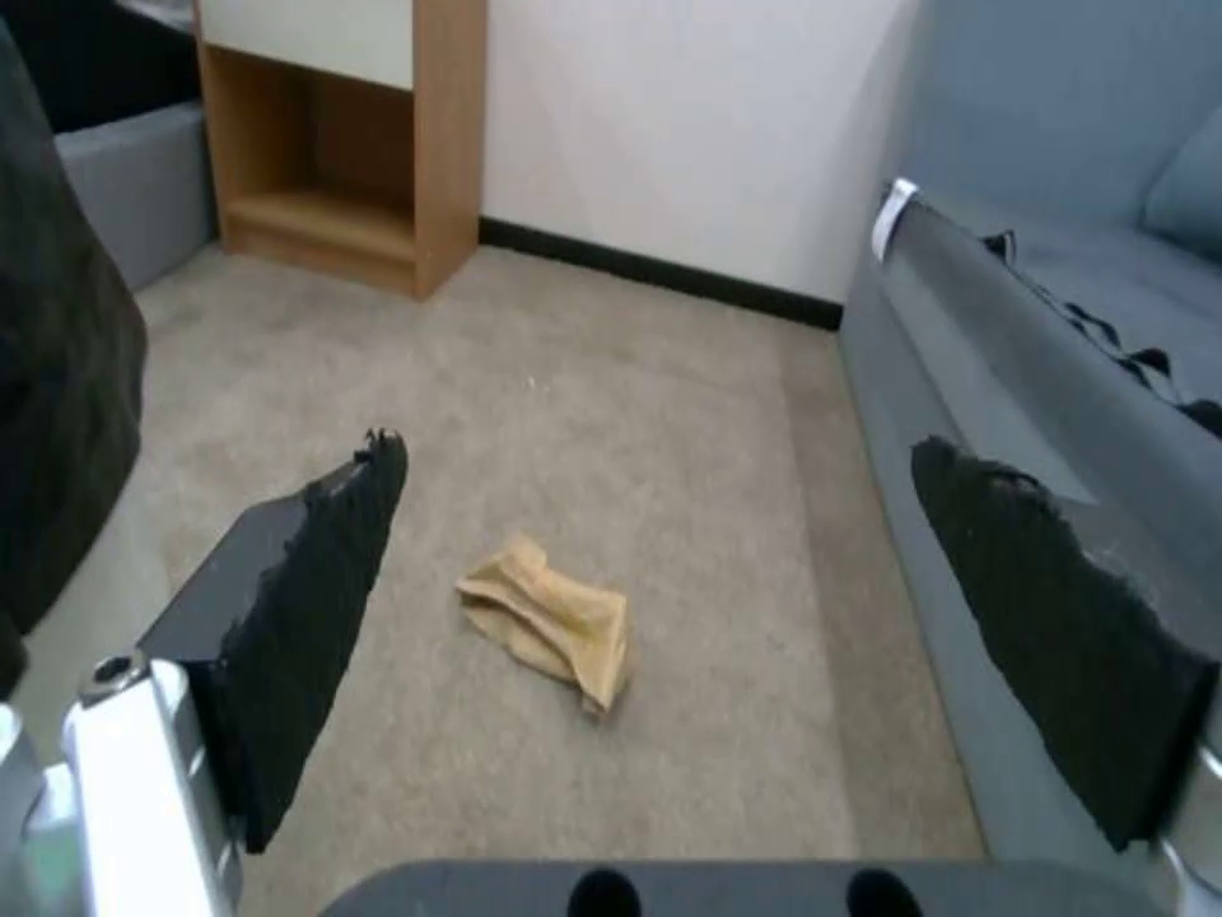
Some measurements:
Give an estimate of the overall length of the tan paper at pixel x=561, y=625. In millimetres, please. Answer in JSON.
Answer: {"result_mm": 166}
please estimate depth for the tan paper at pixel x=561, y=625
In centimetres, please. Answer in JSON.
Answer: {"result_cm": 58.2}
